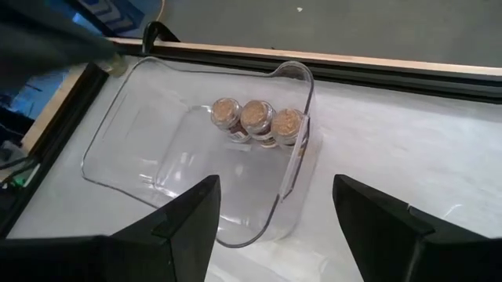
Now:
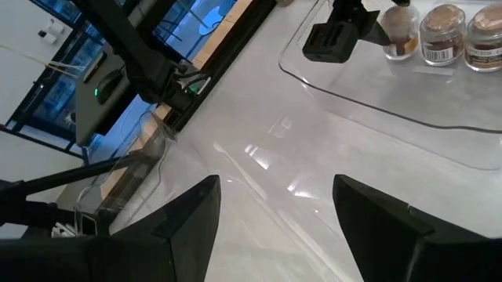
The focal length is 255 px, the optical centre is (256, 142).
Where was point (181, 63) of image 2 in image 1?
[4, 146]
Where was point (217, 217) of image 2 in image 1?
on the gripper
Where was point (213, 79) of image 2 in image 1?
[44, 165]
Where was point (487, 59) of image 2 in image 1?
[264, 141]
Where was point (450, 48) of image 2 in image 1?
[239, 131]
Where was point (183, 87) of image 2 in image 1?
[2, 181]
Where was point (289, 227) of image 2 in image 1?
out of view
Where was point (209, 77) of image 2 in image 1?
[38, 164]
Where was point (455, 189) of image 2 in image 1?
[261, 262]
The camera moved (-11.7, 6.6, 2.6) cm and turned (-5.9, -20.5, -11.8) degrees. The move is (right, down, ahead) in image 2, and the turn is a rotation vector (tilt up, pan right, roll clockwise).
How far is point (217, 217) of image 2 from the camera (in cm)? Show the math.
In image 1: it moves with the camera, so can't triangulate
Depth ~ 10.0 cm
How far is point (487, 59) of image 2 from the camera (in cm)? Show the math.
In image 1: (264, 141)
Lens distortion: small
Without the rotation = (264, 141) rotated by (5.9, 20.5, 11.8) degrees = (363, 125)
Disparity in x = 363 - 487 = -124 px
Pixels from centre = 363 - 256 = 107 px
Depth = (focal length * move right - pixels from centre * move ahead) / disparity = (255 * (-11.7) - 107 * 2.6) / (-124) = (-2983.5 - 278.2) / (-124) = -3261.7 / (-124) = 26.3 cm
